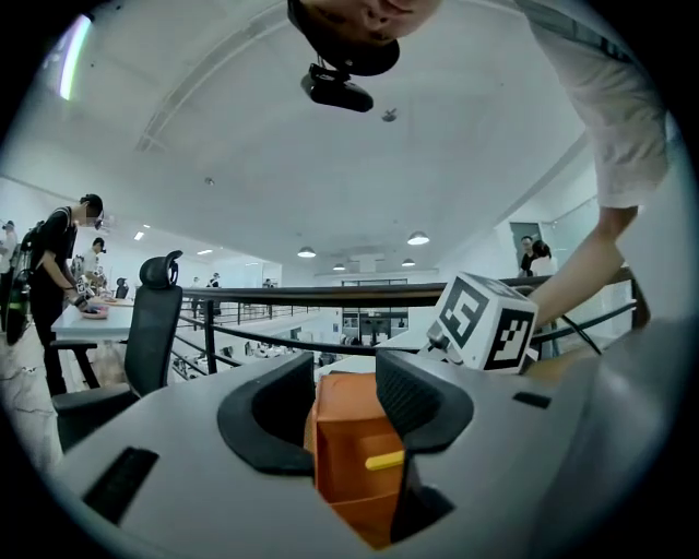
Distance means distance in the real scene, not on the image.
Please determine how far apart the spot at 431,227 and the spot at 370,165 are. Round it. Straight line: 2.7 m.
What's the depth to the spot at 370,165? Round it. The spot at 370,165 sits about 2.5 m away.
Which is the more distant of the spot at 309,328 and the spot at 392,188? the spot at 309,328
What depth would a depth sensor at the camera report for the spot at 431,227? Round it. Looks like 4.3 m.
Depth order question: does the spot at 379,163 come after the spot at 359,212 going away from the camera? no
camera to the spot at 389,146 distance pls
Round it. That's 2.1 m.
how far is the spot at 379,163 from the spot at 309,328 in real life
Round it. About 6.4 m.
